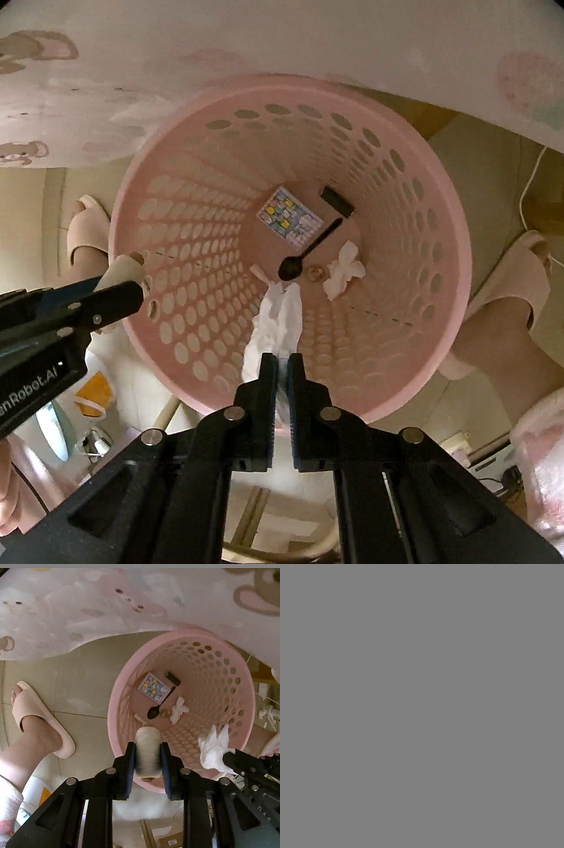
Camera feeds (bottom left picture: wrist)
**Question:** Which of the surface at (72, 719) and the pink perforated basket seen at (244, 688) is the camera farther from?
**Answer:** The surface at (72, 719)

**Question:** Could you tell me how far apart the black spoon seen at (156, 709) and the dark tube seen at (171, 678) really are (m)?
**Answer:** 0.096 m

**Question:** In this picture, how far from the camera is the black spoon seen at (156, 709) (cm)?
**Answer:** 36.4 cm

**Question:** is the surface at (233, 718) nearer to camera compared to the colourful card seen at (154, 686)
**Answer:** Yes

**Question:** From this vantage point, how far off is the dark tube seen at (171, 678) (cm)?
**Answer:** 35.0 cm

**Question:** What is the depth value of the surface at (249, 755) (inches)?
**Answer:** 4.3 in

